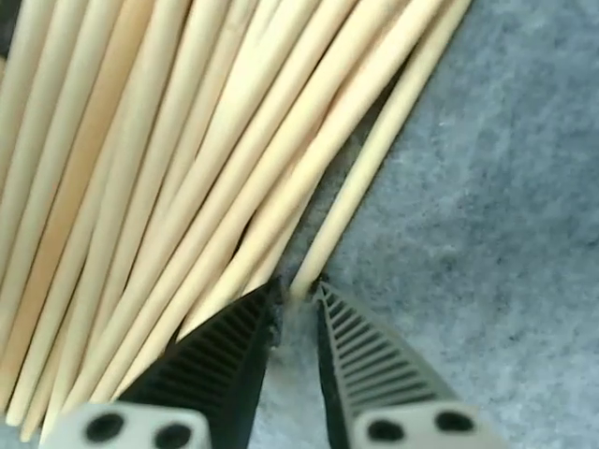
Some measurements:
(1) How distant is the outermost chopstick at (374, 159) from pixel (292, 361) in inches? Just the number.
Solution: 2.9
(2) what's the real distance pixel (201, 207) to pixel (483, 210)
Report lengths in inches. Just the number.
Solution: 2.9
(3) Please report the distance between the lens and the outermost chopstick at (374, 159). Report lengths in inches. Just the number.
Solution: 4.0
